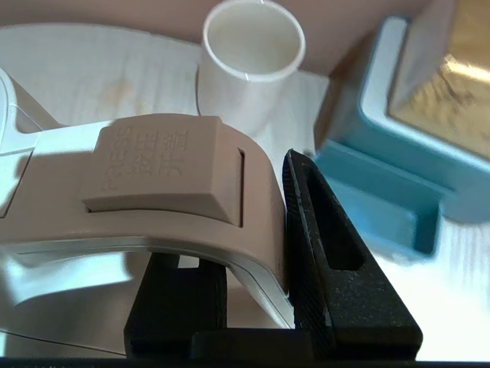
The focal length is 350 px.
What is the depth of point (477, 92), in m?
0.201
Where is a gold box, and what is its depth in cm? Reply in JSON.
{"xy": [481, 90], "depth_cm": 19.9}
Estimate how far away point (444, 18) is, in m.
0.222
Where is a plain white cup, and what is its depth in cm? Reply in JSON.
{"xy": [255, 45], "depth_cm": 28.1}
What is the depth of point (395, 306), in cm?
6.9
